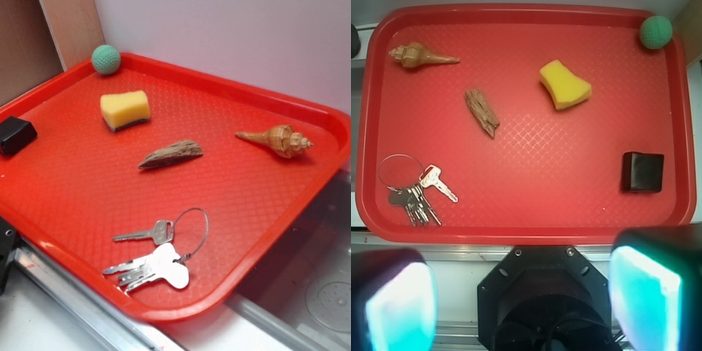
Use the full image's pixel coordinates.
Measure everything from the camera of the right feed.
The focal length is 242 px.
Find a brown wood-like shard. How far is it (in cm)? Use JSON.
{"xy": [482, 111], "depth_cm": 28.5}
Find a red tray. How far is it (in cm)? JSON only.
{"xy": [523, 211], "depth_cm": 29.3}
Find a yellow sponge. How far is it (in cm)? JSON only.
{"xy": [565, 84], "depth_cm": 27.5}
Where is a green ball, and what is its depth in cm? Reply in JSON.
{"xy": [655, 31], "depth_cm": 28.9}
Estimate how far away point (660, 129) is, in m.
0.306
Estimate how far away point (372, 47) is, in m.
0.294
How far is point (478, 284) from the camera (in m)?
0.265
